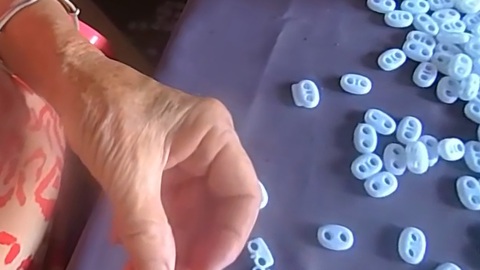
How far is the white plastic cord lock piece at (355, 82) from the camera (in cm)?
33.5
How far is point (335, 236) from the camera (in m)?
0.282
